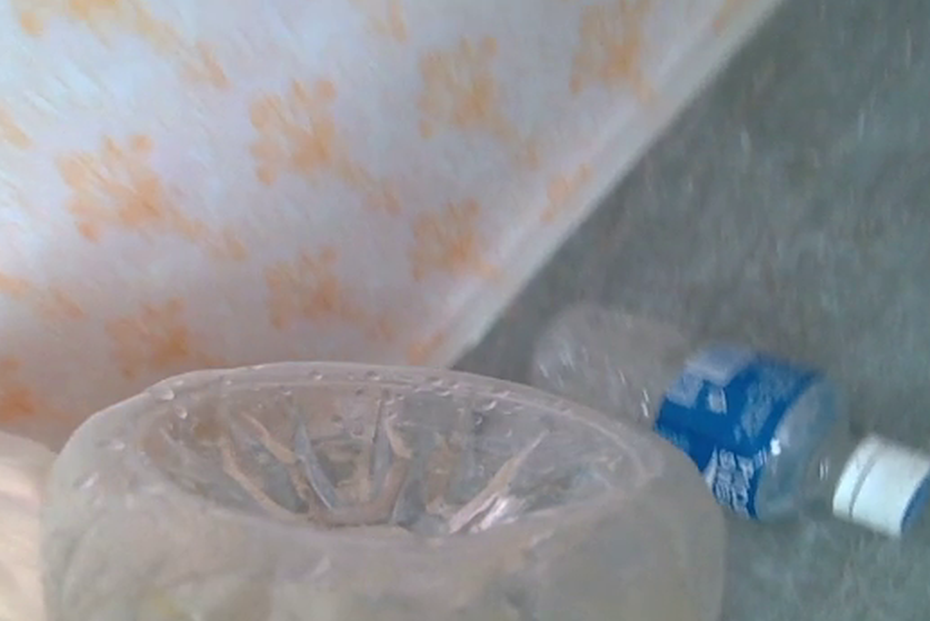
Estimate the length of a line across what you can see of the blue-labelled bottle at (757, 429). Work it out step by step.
True span ≈ 16.2 cm
Opposite edges: (568, 309), (907, 525)
Span in the image = √((907 − 568)² + (525 − 309)²) = 402 px
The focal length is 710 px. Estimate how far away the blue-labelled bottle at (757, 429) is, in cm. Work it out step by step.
Depth = focal length × true span / span in the image = 710 × 16.2 / 402 = 28.6 cm
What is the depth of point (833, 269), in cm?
31.6
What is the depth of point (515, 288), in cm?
44.9
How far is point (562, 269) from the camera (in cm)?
42.0
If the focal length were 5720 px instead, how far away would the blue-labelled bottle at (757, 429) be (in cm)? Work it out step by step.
Depth = focal length × true span / span in the image = 5720 × 16.2 / 402 = 230.5 cm
